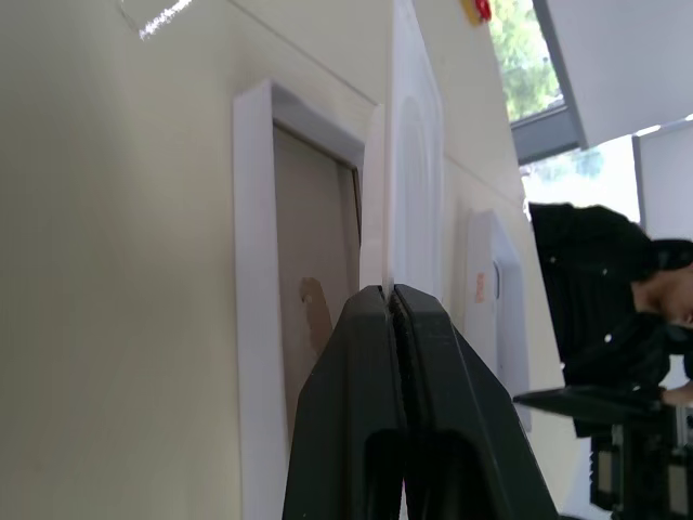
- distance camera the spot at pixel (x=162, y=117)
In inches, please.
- It's about 5.5 inches away.
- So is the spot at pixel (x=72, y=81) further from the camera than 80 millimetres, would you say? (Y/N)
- Y.
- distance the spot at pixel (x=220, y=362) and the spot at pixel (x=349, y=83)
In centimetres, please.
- About 18.3 centimetres, straight-line.
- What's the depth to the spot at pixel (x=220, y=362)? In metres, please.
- 0.140 metres.
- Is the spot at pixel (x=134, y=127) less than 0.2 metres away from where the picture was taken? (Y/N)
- Y.
